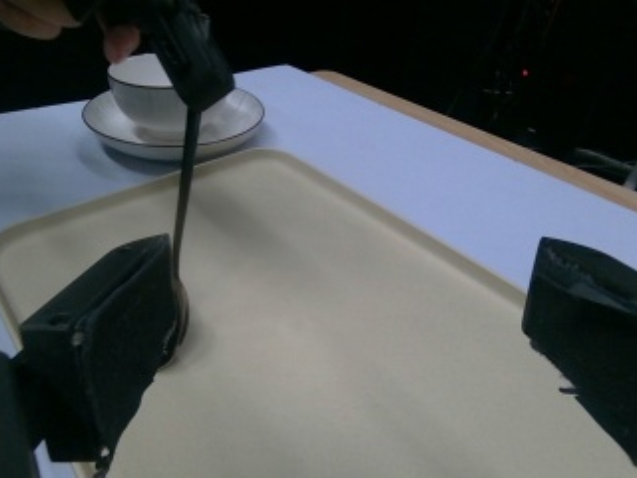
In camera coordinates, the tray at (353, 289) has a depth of 29.5 centimeters.
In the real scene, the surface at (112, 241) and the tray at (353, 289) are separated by 17.6 centimeters, point to point.
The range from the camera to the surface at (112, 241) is 30.9 centimeters.
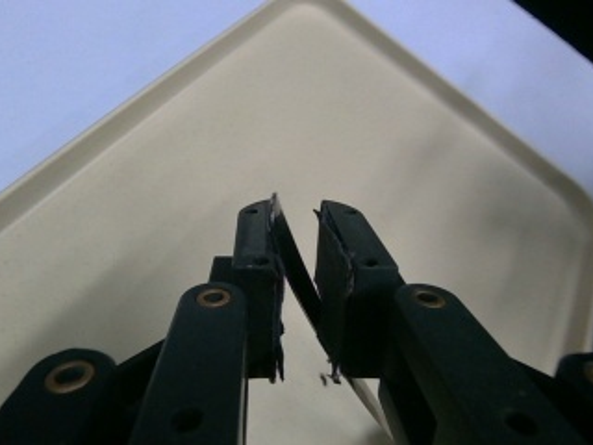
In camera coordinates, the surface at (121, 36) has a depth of 21.6 centimeters.
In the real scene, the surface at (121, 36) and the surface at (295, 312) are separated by 17.8 centimeters, point to point.
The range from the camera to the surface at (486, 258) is 24.6 centimeters.
